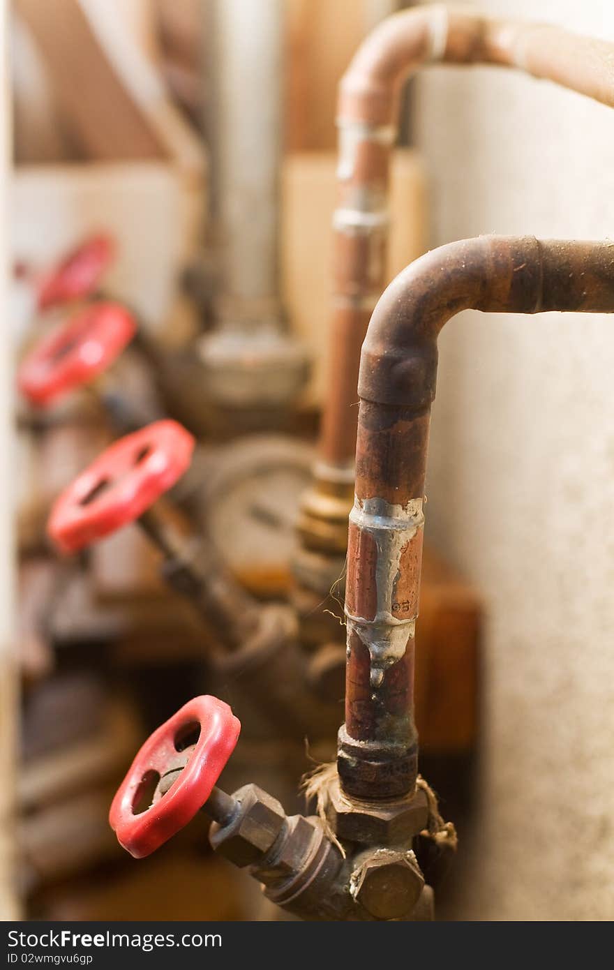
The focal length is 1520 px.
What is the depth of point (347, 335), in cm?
66.0
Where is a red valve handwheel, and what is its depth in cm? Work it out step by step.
Pixel: (171, 760)
Opposite edges: (124, 848), (223, 703)
Span in the image = sqrt((223 - 124)^2 + (848 - 703)^2) = 176 px
Physical span ≈ 5.4 cm
Distance = focal length * physical span / span in the image = 1520 * 5.4 / 176 = 46.6 cm
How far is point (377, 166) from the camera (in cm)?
64.2
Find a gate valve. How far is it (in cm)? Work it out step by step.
Pixel: (257, 826)
Opposite edges: (135, 760), (432, 917)
Span in the image = sqrt((432 - 135)^2 + (917 - 760)^2) = 336 px
Physical span ≈ 10.8 cm
Distance = focal length * physical span / span in the image = 1520 * 10.8 / 336 = 48.9 cm
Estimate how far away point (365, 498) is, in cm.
47.0
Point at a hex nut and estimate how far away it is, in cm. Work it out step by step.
Pixel: (375, 817)
Opposite edges: (326, 814), (428, 820)
Span in the image = sqrt((428 - 326)^2 + (820 - 814)^2) = 102 px
Physical span ≈ 3.3 cm
Distance = focal length * physical span / span in the image = 1520 * 3.3 / 102 = 49.2 cm
